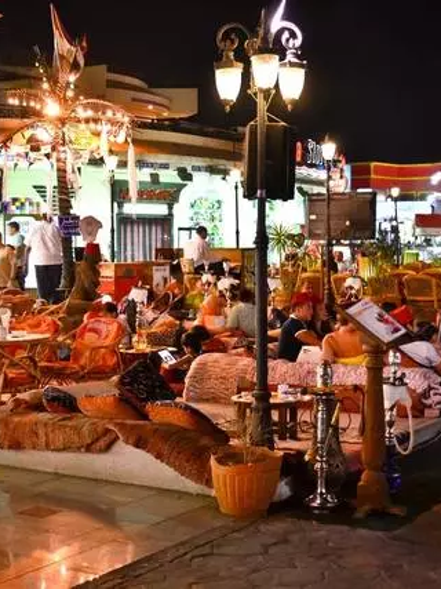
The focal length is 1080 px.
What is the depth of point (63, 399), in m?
8.30
